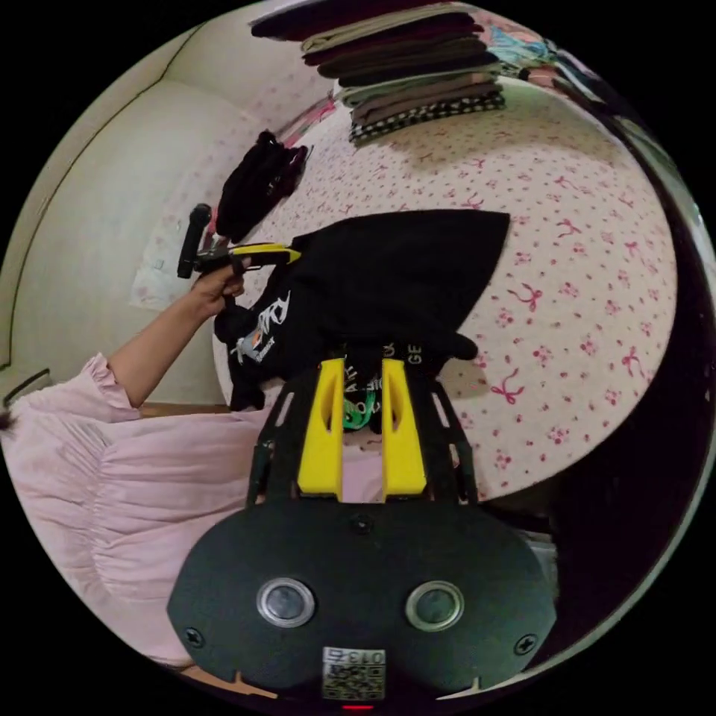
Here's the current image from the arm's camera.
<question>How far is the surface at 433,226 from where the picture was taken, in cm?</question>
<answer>21.5 cm</answer>
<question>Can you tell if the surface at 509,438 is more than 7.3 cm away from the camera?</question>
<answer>yes</answer>
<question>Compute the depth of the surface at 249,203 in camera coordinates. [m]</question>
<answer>0.503 m</answer>
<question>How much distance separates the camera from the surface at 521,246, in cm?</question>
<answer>16.4 cm</answer>
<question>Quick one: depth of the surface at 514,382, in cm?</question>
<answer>16.2 cm</answer>
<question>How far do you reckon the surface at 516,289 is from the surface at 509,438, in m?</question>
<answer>0.147 m</answer>
